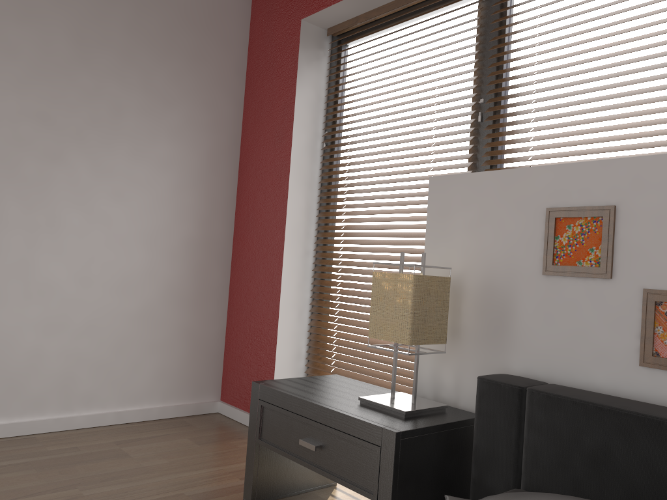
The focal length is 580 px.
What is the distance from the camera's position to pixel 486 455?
1606mm

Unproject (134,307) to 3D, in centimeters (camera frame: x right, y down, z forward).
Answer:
(-101, 29, 292)

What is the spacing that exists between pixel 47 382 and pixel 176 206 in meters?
1.05

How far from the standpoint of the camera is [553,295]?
66.6 inches

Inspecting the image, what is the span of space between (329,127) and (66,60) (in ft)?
4.20

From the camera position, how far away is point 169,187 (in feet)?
9.93

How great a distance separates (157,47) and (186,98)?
0.28 m

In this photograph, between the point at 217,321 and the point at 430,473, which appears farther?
the point at 217,321

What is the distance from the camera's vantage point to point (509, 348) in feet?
5.87

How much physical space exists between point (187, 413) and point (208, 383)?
0.19 meters

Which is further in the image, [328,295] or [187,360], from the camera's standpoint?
[187,360]

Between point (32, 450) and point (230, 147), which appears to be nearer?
point (32, 450)

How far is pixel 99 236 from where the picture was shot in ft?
9.18

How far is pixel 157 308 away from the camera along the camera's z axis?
3.00 m

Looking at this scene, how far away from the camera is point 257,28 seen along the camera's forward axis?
128 inches

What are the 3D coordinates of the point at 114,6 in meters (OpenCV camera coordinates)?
(-1.07, -1.19, 2.83)

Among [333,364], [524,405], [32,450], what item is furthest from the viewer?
[333,364]

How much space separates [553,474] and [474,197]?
89cm

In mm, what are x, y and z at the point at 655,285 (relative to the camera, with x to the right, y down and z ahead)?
(828, 91, 1484)

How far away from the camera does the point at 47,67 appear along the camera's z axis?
104 inches

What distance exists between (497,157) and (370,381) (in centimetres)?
113

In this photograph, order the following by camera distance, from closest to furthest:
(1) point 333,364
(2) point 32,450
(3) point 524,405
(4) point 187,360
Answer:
(3) point 524,405
(2) point 32,450
(1) point 333,364
(4) point 187,360

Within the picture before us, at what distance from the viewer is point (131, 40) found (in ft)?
9.46
